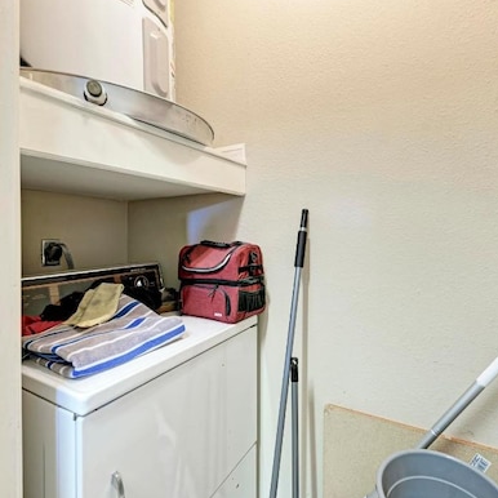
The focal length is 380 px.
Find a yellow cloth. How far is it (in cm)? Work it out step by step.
Pixel: (97, 306)
Edge pixels: (71, 325), (121, 285)
Apparent size = √((121 − 71)² + (325 − 285)²) = 64 px
Real size ≈ 17.4 cm
Depth = focal length × real size / apparent size = 380 × 17.4 / 64 = 103.3 cm
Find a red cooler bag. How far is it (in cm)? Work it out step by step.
Pixel: (222, 280)
Edge pixels: (178, 271), (265, 289)
Apparent size = √((265 − 178)² + (289 − 271)²) = 89 px
Real size ≈ 28.0 cm
Depth = focal length × real size / apparent size = 380 × 28.0 / 89 = 119.6 cm
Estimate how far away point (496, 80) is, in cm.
101.8
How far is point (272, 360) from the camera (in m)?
1.323
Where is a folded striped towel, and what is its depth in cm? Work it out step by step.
Pixel: (103, 341)
Edge pixels: (29, 358), (182, 323)
Apparent size = √((182 − 29)² + (358 − 323)²) = 157 px
Real size ≈ 35.3 cm
Depth = focal length × real size / apparent size = 380 × 35.3 / 157 = 85.4 cm
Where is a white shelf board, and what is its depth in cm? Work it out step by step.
Pixel: (115, 152)
Edge pixels: (19, 132), (244, 183)
Apparent size = √((244 − 19)² + (183 − 132)²) = 231 px
Real size ≈ 53.7 cm
Depth = focal length × real size / apparent size = 380 × 53.7 / 231 = 88.3 cm
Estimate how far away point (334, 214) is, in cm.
121.9
